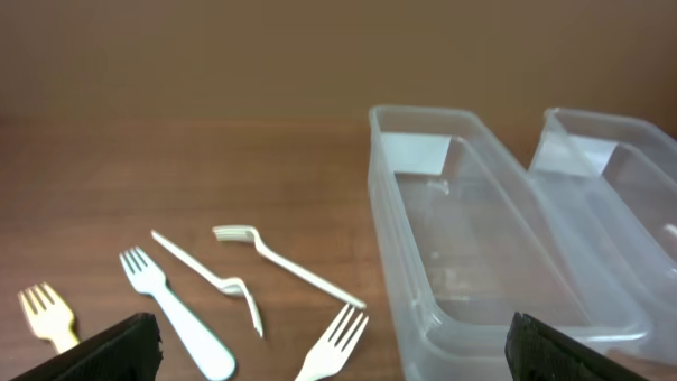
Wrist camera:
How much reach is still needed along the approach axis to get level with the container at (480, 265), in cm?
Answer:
Approx. 24.1 cm.
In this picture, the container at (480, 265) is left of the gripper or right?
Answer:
From what I can see, right.
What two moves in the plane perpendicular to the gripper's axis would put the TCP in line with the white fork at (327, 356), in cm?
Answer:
Move the gripper 0.5 cm left and 15.8 cm down.
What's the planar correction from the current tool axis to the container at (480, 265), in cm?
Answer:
In the gripper's own frame, pointing the fingers straight at the container at (480, 265) calls for a shift of 15.1 cm right and 15.2 cm down.
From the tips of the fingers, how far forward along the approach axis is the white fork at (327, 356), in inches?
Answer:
Something like 5.1 in.
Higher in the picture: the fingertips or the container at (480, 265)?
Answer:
In the picture, the container at (480, 265) appears higher than the fingertips.
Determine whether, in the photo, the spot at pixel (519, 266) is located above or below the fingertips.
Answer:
The spot at pixel (519, 266) appears above the fingertips in the photo.
